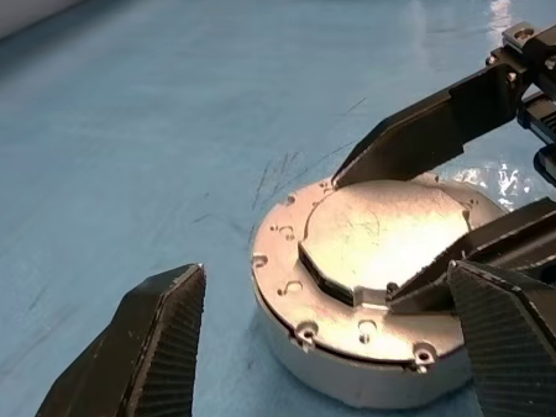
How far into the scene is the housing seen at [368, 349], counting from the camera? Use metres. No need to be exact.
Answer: 0.14 metres
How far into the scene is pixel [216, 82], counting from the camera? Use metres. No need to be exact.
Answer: 0.38 metres
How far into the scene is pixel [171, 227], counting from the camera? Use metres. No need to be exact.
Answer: 0.25 metres
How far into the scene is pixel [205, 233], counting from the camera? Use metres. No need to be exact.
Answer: 0.24 metres
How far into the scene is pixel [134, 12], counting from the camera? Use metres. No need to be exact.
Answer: 0.56 metres
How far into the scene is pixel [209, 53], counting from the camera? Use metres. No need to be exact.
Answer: 0.43 metres
